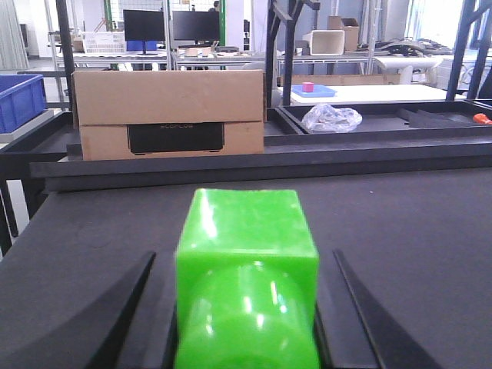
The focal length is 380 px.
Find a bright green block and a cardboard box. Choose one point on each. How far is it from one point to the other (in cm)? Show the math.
Bright green block: pixel (248, 259), depth ≈ 8.6 cm
Cardboard box: pixel (134, 114), depth ≈ 89.9 cm
Offset across the image ≈ 28.6 cm
Depth offset = 89.9 - 8.6 = 81.3 cm
Total distance = sqrt(offset across the image^2 + depth offset^2) = sqrt(28.6^2 + 81.3^2) = 86.2 cm
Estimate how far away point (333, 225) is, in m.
0.781
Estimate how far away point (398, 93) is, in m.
2.238
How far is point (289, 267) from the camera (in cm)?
8.7
